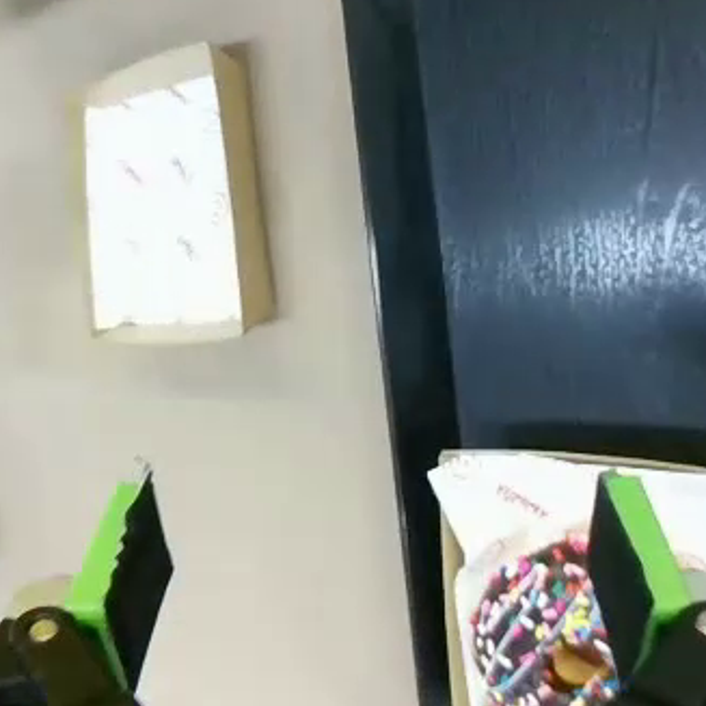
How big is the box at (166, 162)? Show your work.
Physical span ≈ 15.0 cm
Edge pixels: (156, 56), (185, 341)
Apparent span = √((185 − 156)² + (341 − 56)²) = 286 px
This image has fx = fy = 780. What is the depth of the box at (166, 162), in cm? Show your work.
Depth = focal length × physical span ÷ apparent span = 780 × 15.0 ÷ 286 = 40.9 cm
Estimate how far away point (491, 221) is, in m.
0.31
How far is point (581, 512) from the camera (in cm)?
26.6
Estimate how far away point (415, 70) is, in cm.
32.0
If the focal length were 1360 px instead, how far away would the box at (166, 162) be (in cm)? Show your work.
Depth = focal length × physical span ÷ apparent span = 1360 × 15.0 ÷ 286 = 71.3 cm
